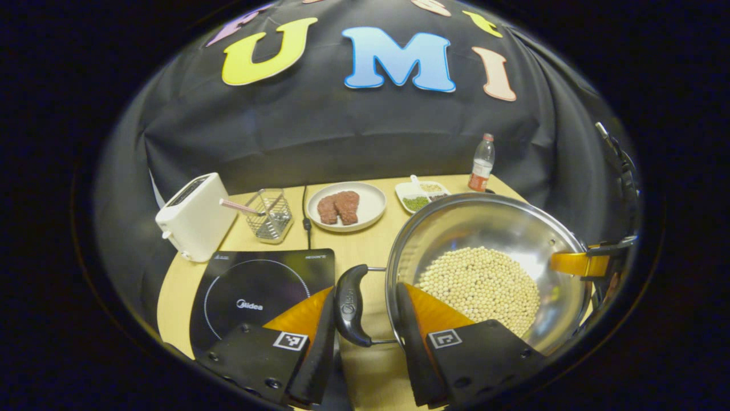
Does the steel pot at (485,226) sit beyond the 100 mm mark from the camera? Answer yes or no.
Yes.

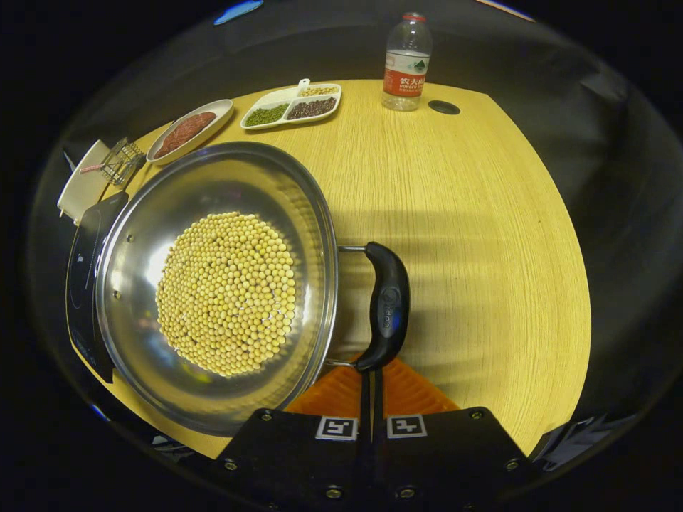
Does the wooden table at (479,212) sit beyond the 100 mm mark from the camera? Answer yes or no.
Yes.

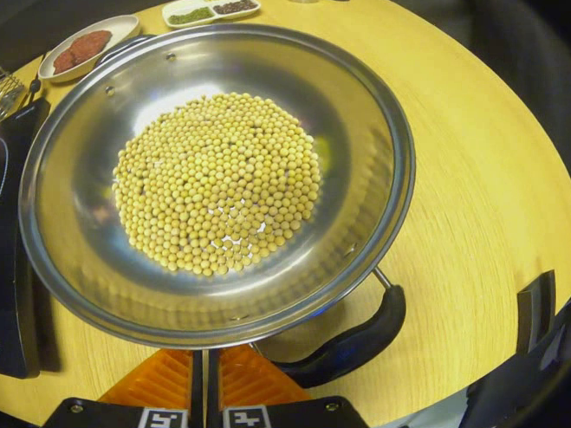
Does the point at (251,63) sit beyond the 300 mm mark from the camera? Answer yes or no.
No.

